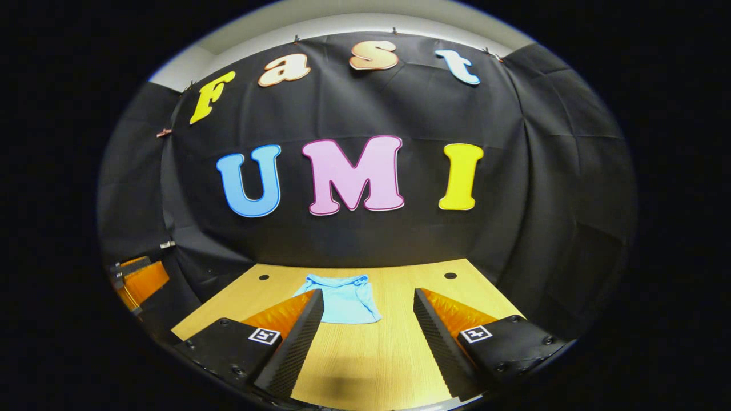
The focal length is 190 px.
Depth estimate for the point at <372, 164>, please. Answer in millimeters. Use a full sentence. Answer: Seen from the camera, the point at <372, 164> lies at a depth of 629 mm.
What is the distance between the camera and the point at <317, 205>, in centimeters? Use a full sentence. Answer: In camera coordinates, the point at <317, 205> has a depth of 66.7 cm.
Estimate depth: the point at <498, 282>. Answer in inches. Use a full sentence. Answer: The range from the camera to the point at <498, 282> is 29.1 in.
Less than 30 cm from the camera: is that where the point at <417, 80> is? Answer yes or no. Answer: No
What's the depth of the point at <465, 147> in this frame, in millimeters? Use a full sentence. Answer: The depth of the point at <465, 147> is 604 mm.
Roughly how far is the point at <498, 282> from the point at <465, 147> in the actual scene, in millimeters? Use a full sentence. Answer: The segment joining the point at <498, 282> and the point at <465, 147> has a length of 814 mm.
